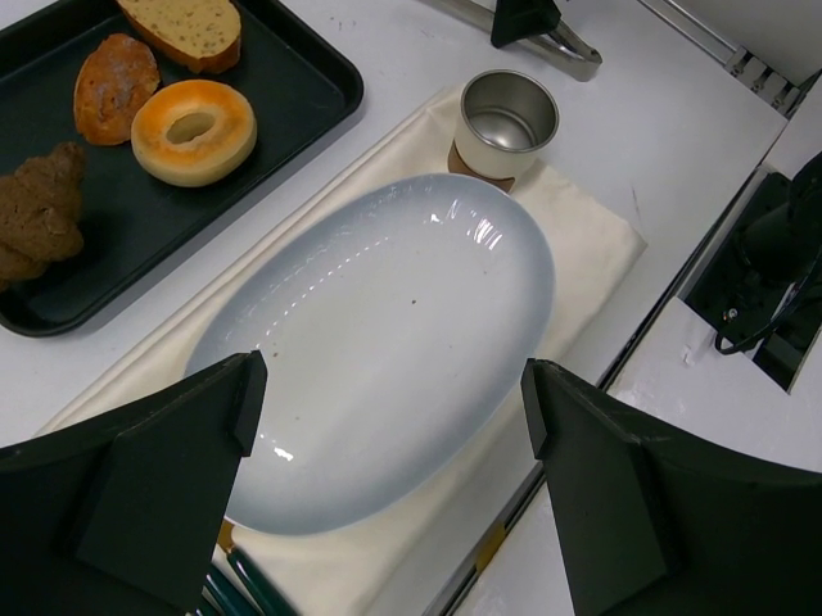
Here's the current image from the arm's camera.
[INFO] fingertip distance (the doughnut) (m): 0.35
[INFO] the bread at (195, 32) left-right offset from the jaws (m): 0.18 to the left
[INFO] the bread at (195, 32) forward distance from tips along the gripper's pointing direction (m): 0.38
